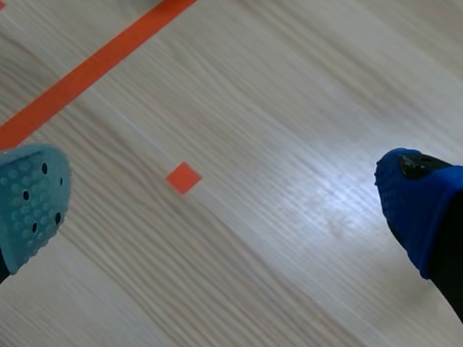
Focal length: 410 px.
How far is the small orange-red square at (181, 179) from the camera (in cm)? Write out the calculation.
Actual span ≈ 1.9 cm
Opposite edges: (174, 187), (192, 169)
Span in pixels = √((192 - 174)² + (187 - 169)²) = 25 px
Distance = focal length · actual span / span in pixels = 410 · 1.9 / 25 = 31.2 cm
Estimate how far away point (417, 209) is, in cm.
9.8
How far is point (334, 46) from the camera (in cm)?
36.7
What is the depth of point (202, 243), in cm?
29.1
